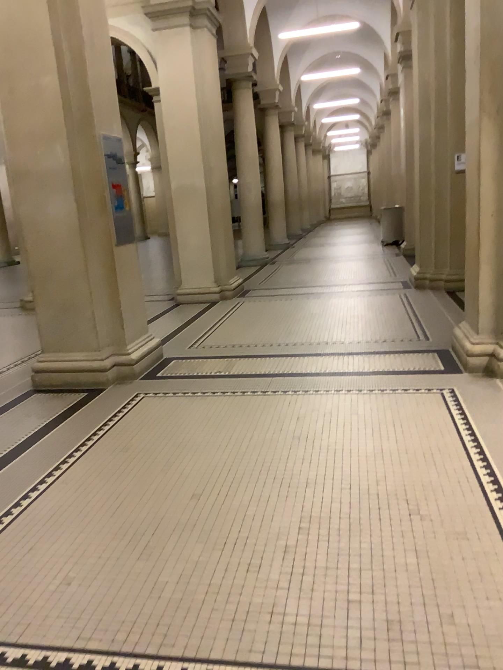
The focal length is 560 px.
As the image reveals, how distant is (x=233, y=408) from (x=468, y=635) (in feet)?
7.87

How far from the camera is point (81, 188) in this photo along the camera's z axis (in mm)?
4559

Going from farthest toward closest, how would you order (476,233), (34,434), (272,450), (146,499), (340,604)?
(476,233), (34,434), (272,450), (146,499), (340,604)

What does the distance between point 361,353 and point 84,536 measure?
3.02 m

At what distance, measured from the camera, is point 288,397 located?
13.5 feet

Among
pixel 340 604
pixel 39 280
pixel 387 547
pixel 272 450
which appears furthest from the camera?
pixel 39 280

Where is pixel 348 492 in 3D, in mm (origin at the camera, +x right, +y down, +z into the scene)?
(475, 797, 2689)

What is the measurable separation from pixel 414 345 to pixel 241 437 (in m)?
2.15

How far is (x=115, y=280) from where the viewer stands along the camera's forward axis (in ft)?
15.8

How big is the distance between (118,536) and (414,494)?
1376mm

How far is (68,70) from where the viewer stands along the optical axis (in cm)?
435

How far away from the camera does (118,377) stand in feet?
15.8

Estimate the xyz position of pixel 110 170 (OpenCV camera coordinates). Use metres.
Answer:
(-1.18, -1.32, 4.66)

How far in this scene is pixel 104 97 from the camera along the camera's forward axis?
179 inches

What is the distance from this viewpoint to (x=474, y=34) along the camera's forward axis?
3.95m

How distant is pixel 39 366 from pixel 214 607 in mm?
3271

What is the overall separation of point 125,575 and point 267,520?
66cm

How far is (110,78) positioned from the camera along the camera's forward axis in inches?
181

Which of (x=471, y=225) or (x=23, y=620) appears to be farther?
(x=471, y=225)

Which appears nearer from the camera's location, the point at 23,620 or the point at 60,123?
the point at 23,620

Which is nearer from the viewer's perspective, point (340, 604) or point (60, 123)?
point (340, 604)

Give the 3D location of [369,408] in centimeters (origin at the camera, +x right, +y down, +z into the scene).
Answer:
(80, 54, 373)

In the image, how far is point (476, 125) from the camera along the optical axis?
4.06 metres
